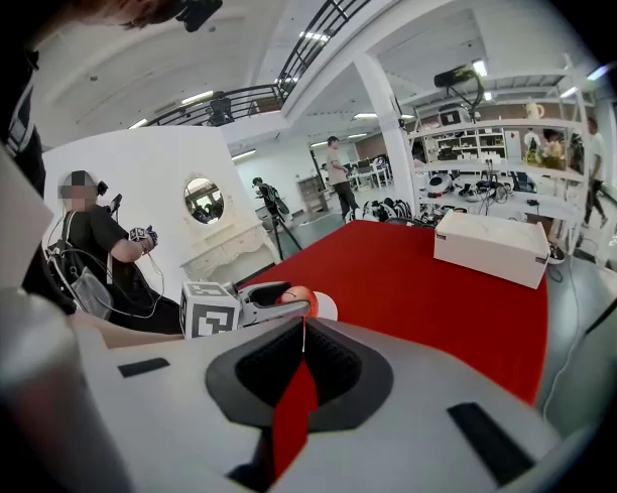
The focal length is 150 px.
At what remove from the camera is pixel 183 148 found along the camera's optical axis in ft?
4.322

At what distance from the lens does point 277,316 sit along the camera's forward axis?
0.226 meters

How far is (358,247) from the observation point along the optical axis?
1.603 feet

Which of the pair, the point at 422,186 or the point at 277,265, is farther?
the point at 422,186

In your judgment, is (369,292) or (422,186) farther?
(422,186)

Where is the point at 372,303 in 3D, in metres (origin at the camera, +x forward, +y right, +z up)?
(0.281, 0.128, -0.115)

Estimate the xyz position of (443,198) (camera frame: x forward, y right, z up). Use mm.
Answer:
(1491, 1677, 602)

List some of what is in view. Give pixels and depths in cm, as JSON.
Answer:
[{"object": "apple", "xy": [294, 293], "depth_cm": 28.3}]

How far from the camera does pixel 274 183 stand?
4380mm

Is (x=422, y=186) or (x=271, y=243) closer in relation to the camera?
(x=271, y=243)

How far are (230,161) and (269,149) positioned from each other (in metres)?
3.080

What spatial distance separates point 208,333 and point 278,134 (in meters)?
4.899

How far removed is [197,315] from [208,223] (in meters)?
1.808

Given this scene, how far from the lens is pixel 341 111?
3.483m

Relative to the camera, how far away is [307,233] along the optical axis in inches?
125.22

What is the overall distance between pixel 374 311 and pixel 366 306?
0.063 feet

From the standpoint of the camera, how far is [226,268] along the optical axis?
1.686 metres

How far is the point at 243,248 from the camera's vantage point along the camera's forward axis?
1.533 meters
